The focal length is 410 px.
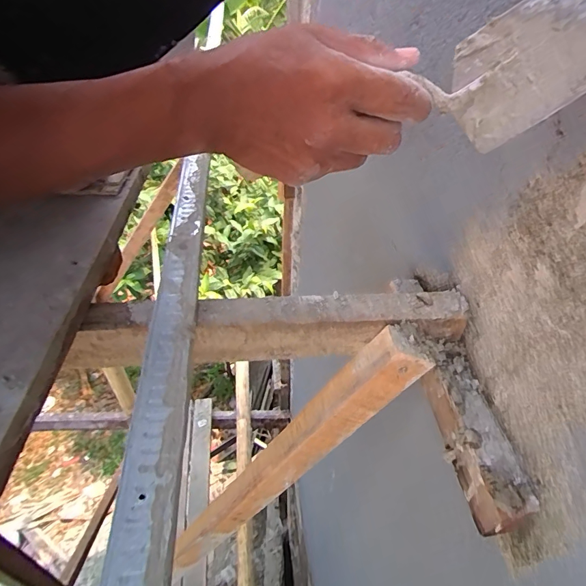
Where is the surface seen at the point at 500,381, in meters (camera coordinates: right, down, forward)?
(0.188, 0.080, 0.368)

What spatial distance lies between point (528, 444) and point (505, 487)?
4.0 cm

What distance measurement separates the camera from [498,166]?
35.4 cm

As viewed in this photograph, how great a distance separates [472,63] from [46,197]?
0.479 metres

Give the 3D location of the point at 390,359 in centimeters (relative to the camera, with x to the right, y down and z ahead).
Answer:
(9.2, 6.3, 38.6)

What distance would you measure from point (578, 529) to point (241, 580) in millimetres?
1817

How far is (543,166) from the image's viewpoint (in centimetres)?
30.1

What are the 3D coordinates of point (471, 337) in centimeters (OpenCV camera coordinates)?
(18.0, 4.5, 41.0)

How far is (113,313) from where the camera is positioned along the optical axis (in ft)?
1.281

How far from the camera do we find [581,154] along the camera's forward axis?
0.268 m

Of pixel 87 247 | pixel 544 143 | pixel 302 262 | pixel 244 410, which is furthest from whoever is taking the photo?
pixel 244 410

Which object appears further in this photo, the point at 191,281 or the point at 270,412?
the point at 270,412

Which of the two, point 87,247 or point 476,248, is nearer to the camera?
point 476,248

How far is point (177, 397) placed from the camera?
30.3cm

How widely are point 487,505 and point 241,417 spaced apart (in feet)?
6.813

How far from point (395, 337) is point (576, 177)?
0.624 feet

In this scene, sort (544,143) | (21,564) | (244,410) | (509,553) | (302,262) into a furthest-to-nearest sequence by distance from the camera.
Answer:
(244,410), (302,262), (21,564), (509,553), (544,143)

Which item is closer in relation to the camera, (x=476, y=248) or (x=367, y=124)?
(x=367, y=124)

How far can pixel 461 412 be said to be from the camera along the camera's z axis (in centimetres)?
38.6

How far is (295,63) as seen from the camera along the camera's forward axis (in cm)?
23.5

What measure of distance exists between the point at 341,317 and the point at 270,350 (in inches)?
3.13

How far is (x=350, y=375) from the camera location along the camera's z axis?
0.426m

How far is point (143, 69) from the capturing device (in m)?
0.260
